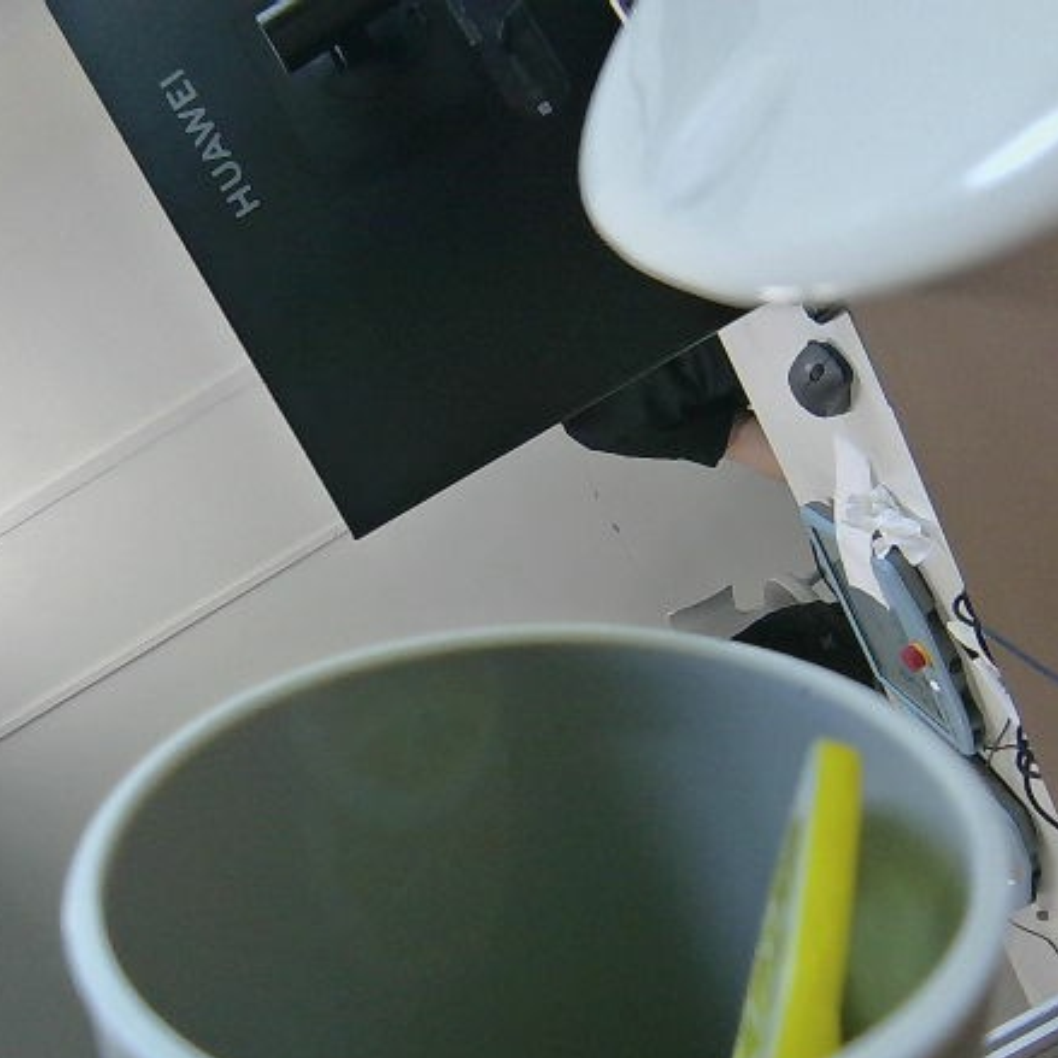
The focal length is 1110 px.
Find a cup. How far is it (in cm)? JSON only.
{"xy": [427, 902], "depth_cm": 13.7}
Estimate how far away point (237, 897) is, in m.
0.122
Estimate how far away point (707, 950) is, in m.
0.140
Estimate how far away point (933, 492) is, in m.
0.755
